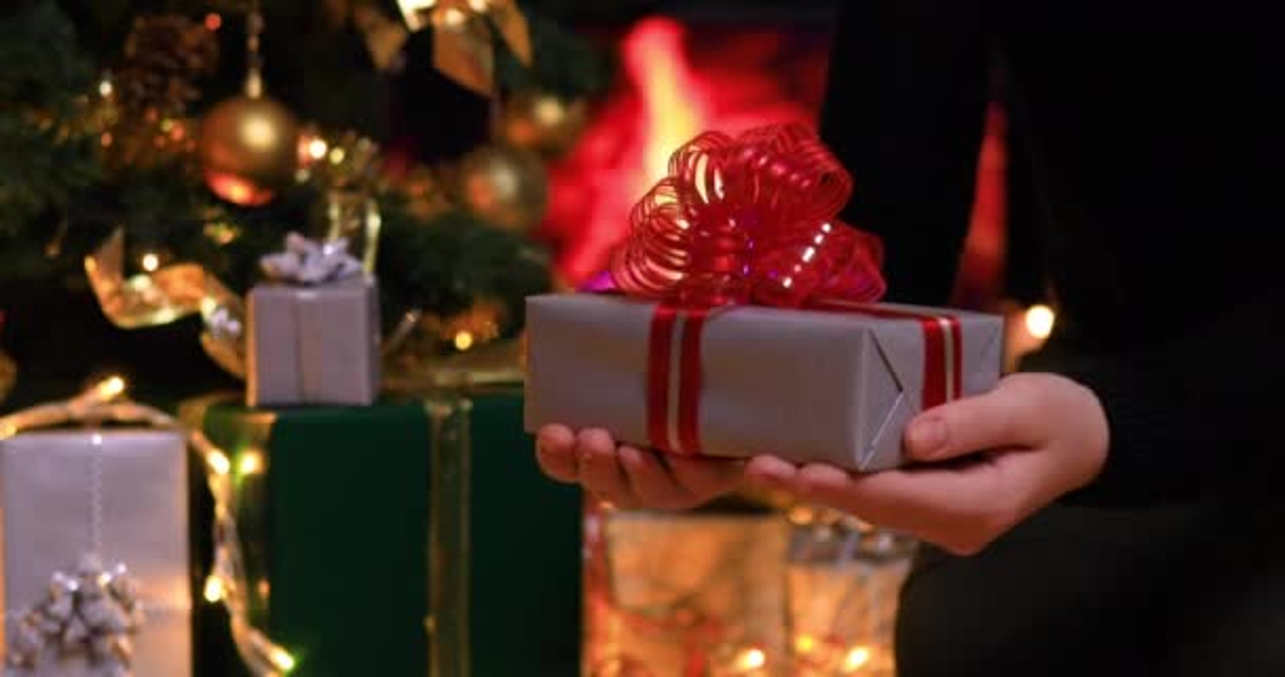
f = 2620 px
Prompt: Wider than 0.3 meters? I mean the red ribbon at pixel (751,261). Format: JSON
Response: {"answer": false}

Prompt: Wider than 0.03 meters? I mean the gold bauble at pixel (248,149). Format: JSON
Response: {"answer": true}

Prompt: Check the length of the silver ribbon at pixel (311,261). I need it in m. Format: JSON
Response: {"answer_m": 0.05}

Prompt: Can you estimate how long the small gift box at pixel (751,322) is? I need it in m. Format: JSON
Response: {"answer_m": 0.21}

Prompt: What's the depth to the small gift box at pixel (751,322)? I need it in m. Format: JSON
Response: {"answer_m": 1.14}

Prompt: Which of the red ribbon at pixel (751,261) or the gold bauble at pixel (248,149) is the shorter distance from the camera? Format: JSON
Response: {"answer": "red ribbon"}

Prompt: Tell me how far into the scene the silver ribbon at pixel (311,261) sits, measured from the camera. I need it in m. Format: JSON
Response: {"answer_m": 1.47}

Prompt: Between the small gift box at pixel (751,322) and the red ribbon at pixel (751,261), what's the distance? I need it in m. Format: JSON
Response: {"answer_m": 0.04}

